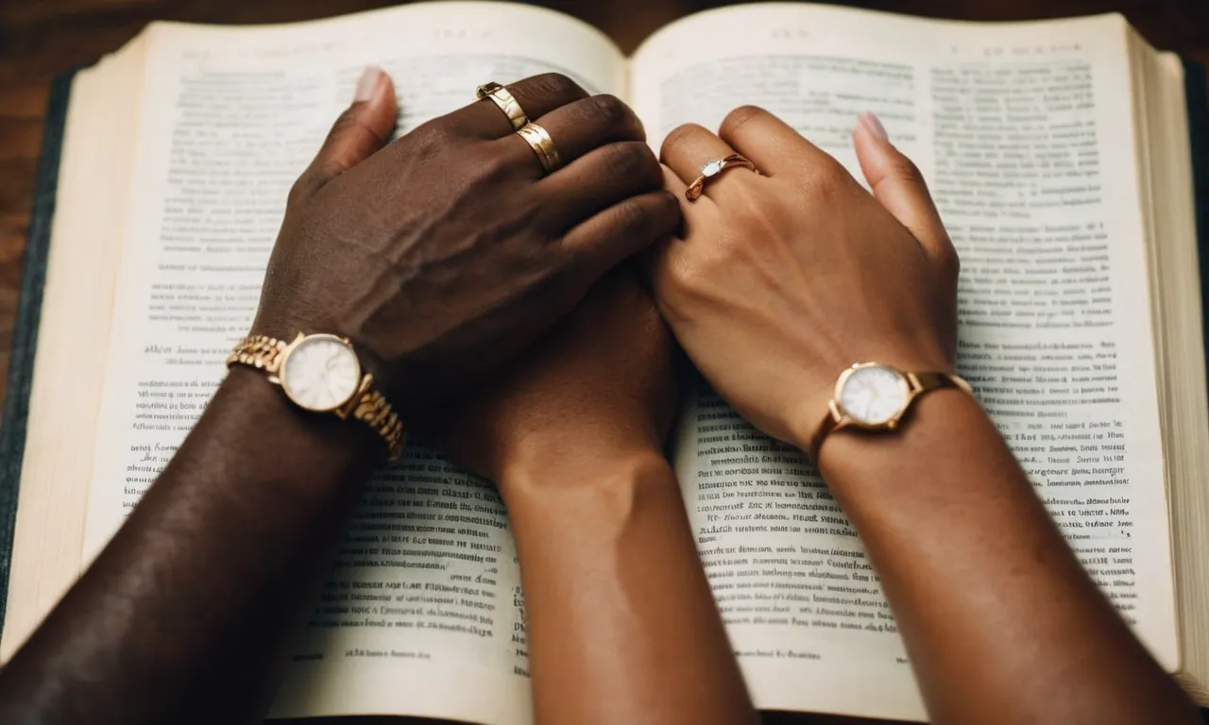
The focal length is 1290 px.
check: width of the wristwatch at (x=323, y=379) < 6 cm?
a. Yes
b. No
a
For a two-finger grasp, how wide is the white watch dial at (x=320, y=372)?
3 cm
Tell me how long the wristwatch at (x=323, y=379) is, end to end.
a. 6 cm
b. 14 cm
a
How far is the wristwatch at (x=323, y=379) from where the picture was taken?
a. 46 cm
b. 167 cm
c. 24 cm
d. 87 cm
a
